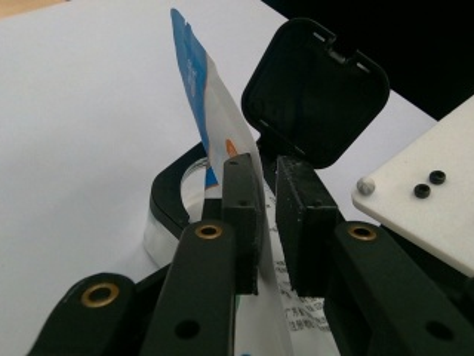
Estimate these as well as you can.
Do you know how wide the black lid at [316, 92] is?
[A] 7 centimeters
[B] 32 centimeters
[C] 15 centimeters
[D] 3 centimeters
[A]
